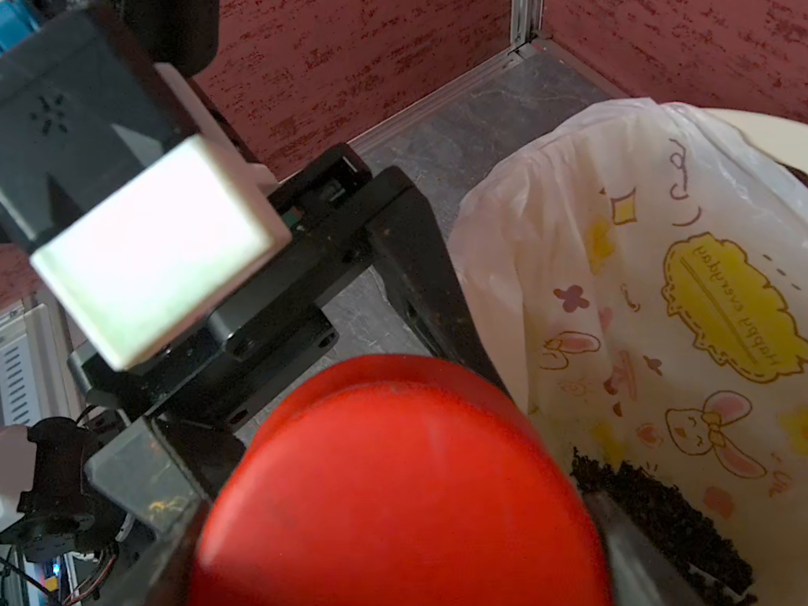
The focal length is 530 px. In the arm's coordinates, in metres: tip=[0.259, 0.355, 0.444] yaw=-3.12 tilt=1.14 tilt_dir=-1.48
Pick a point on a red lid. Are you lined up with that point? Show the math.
Red lid: at (404, 550)
Spot straight below the gripper: (394, 537)
Gap right in the picture ≈ 0.004 m
Gap up in the picture ≈ -0.005 m
Picture right, in the arm's axes = (cos(yaw), sin(yaw)) = (cos(-3.12), sin(-3.12)) = (-1.000, -0.022)
Picture up, in the arm's axes = (-sin(yaw), cos(yaw)) = (0.022, -1.000)
Move = gap right * picture right + gap up * picture up = 0.004 * (-1.000, -0.022) + (-0.005) * (0.022, -1.000) = (-0.004, 0.005) m
New position = tip + move = (0.259, 0.355) + (-0.004, 0.005) = (0.255, 0.360) m
Distance to move = sqrt((-0.004)^2 + 0.005^2) = 0.006 m
Lined up (within 0.02 m)? 0.006 < 0.02, so yes
